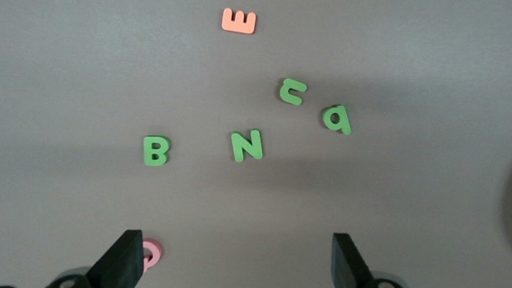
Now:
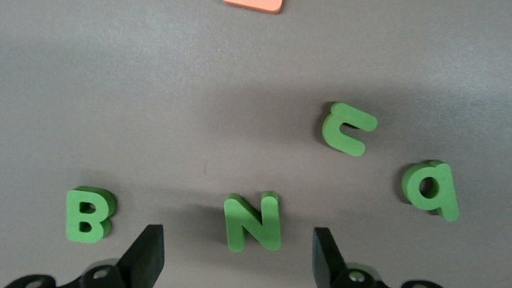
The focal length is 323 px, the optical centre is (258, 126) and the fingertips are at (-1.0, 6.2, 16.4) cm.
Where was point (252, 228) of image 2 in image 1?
[247, 148]
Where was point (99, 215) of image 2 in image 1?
[163, 149]
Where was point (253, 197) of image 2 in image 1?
[246, 132]
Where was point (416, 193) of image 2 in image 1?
[329, 122]
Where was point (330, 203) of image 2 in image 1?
[286, 131]
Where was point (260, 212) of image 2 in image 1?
[250, 139]
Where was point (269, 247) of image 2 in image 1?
[256, 157]
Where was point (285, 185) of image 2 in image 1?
[262, 124]
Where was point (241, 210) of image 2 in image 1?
[241, 138]
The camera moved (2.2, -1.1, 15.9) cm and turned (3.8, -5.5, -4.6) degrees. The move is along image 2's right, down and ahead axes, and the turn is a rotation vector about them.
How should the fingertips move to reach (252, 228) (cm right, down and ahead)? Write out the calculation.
Same point in image 1: (247, 148)
Lens distortion: small
Corrected for the turn = (247, 148) rotated by (-3.8, 5.5, 4.6) degrees = (275, 170)
Shift in y = 170 - 228 = -58 px
Pixels from centre = 170 - 126 = 44 px
Depth = (focal length · move down - pixels from centre · move ahead) / shift = (323 · (-1.1) - 44 · 15.9) / (-58) = (-355.3 - 699.6) / (-58) = -1054.9 / (-58) = 18.2 cm
Right of the camera = (x - centre x) · depth / focal length = (252 - 258) · 18.2 / 323 = -0.3 cm
Down from the camera = (y - centre y) · depth / focal length = (228 - 126) · 18.2 / 323 = 5.7 cm
Offset = (right, down, depth) - fingertips = (-0.3, 5.7, 18.2) - (-1.0, 6.2, 16.4) = (0.7, -0.5, 1.8) cm
If I closed now, would that point be between the fingertips? no
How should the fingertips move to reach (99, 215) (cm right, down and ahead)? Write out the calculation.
Same point in image 1: (163, 149)
Lens distortion: small
Corrected for the turn = (163, 149) rotated by (-3.8, 5.5, 4.6) degrees = (193, 164)
Shift in x = 193 - 99 = 94 px
Pixels from centre = 193 - 258 = -65 px
Depth = (focal length · move right - pixels from centre · move ahead) / shift = (323 · 2.2 - (-65) · 15.9) / 94 = (710.6 - (-1033.5)) / 94 = 1744.1 / 94 = 18.6 cm
Right of the camera = (x - centre x) · depth / focal length = (99 - 258) · 18.6 / 323 = -9.2 cm
Down from the camera = (y - centre y) · depth / focal length = (215 - 126) · 18.6 / 323 = 5.1 cm
Offset = (right, down, depth) - fingertips = (-9.2, 5.1, 18.6) - (-1.0, 6.2, 16.4) = (-8.2, -1.1, 2.2) cm
If I closed now, would that point be between the fingertips? no
